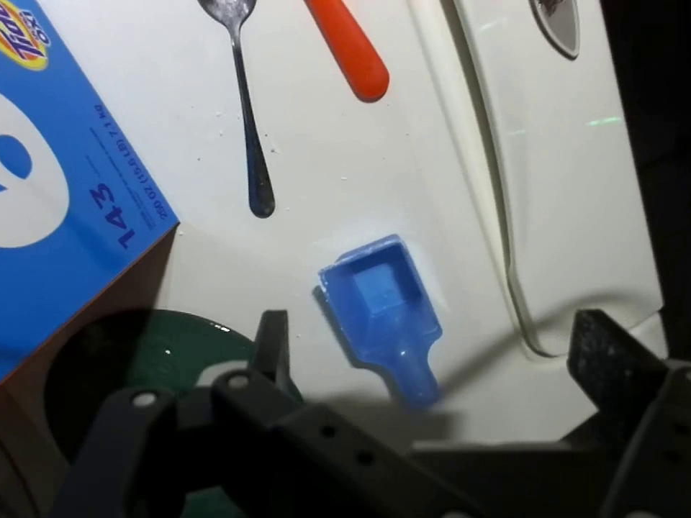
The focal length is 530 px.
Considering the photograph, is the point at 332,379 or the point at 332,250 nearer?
the point at 332,250

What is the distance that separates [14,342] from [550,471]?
0.696ft

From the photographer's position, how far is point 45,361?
42.6cm

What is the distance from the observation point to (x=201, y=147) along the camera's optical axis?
35.7cm

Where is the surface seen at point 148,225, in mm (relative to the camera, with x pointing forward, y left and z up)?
(339, 127, 22)

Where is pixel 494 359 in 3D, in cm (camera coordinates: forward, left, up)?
(40.5, -11.4, -7.7)

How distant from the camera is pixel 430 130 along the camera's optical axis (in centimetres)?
34.2

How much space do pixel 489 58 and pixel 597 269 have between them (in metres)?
0.18

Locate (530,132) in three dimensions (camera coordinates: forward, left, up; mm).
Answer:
(362, -125, 86)

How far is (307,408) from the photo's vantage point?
0.10 metres

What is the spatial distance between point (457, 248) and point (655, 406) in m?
0.27

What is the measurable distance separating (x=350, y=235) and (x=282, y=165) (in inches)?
2.66

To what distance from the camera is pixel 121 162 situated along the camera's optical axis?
0.33 metres

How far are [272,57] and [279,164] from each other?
0.223 ft

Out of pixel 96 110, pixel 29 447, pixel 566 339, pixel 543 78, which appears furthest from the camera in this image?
pixel 29 447

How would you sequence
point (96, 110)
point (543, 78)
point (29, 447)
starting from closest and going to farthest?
point (96, 110) < point (543, 78) < point (29, 447)

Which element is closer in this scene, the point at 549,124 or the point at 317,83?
the point at 317,83

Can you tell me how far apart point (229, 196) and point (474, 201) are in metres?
0.17

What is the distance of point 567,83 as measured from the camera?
36.8 centimetres

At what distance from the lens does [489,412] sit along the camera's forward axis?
42.3cm

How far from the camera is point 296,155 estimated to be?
0.35 meters

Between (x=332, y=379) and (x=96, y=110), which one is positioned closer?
(x=96, y=110)

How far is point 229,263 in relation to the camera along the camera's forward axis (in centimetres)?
39.0
